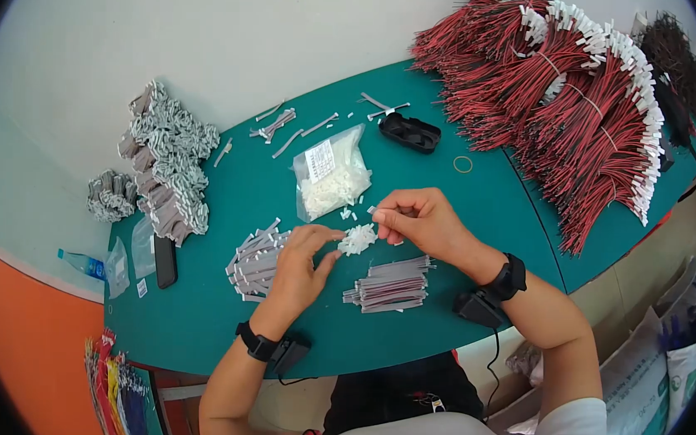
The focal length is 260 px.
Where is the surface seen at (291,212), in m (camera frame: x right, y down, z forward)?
(-0.101, -0.009, 0.454)

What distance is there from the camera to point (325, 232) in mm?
344

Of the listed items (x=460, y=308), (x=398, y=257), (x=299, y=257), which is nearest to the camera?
(x=460, y=308)

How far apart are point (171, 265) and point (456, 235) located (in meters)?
0.572

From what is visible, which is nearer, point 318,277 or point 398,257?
point 318,277

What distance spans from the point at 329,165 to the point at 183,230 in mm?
356

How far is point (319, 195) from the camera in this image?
407 mm

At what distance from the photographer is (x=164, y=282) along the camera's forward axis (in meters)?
0.468

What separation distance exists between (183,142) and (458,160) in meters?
0.591

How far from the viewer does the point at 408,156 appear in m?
0.427

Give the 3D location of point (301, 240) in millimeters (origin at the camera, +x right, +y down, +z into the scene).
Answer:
(-60, 30, 327)

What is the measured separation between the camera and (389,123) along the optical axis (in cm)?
43.8

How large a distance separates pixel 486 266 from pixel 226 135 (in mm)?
652

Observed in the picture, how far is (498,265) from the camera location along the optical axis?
24.8 cm

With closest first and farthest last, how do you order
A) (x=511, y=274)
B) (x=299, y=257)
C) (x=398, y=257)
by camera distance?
1. (x=511, y=274)
2. (x=299, y=257)
3. (x=398, y=257)

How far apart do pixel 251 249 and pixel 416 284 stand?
276mm

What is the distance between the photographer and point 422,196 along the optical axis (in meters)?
0.272

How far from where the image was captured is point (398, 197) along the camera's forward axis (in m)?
0.285

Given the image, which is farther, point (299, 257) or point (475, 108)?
point (475, 108)

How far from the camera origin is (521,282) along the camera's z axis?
0.229 m

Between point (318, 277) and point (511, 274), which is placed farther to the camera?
point (318, 277)

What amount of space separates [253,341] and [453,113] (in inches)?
19.24

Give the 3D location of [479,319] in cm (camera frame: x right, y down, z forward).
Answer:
(15.7, 12.5, 26.1)
